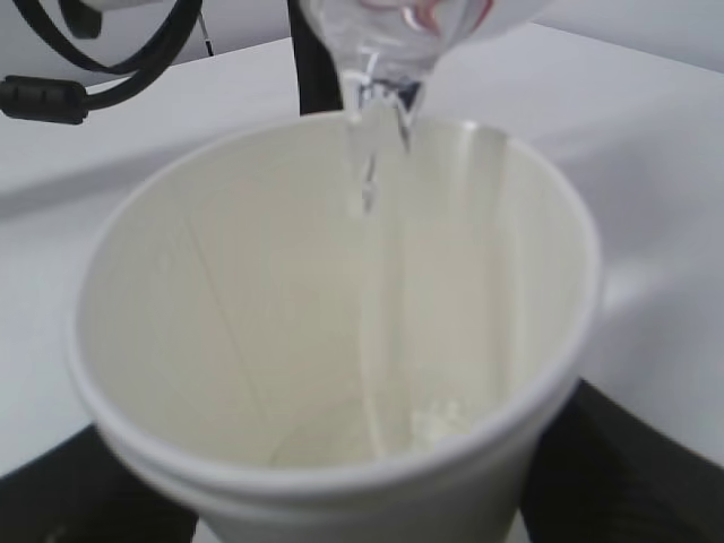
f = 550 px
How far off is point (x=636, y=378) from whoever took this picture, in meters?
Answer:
0.197
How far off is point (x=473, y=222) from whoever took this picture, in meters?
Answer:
0.111
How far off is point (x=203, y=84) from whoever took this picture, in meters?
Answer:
0.636
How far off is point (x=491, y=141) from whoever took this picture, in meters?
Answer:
0.101
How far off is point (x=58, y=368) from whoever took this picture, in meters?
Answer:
0.253
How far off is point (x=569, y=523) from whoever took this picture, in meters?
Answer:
0.079
